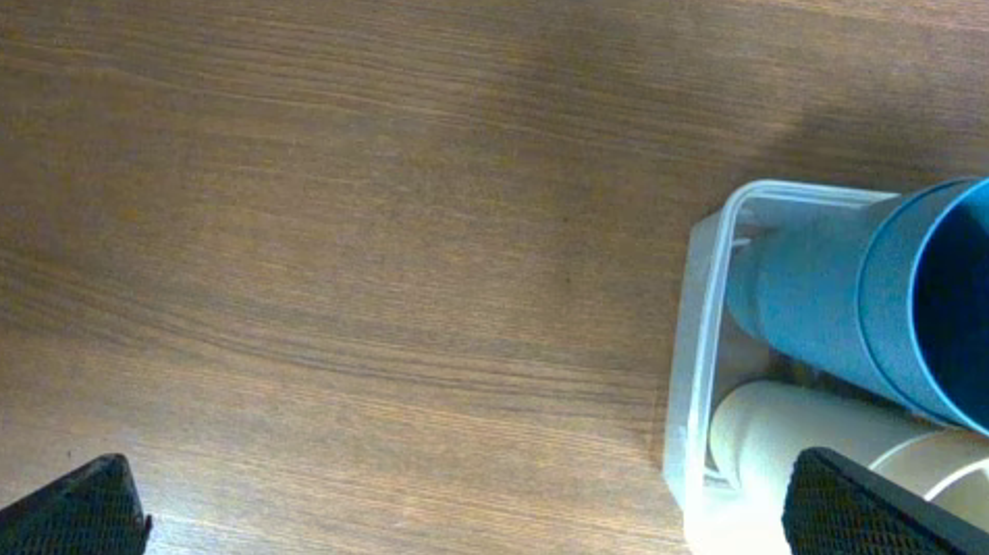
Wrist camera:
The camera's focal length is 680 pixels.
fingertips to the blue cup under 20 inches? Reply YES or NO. YES.
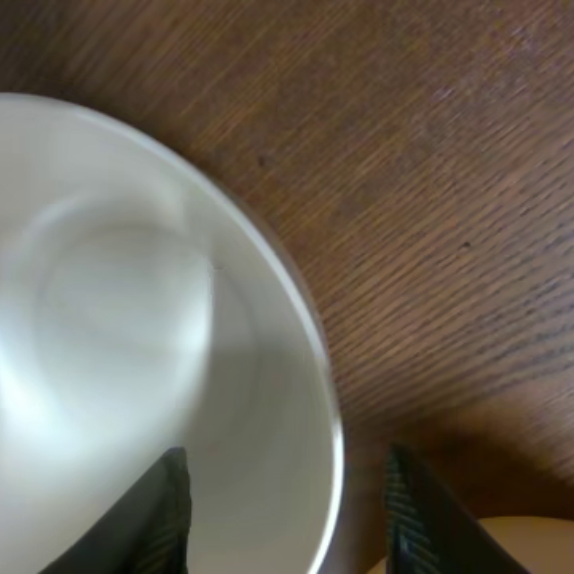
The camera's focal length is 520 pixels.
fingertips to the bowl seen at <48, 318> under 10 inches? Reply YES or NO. YES.
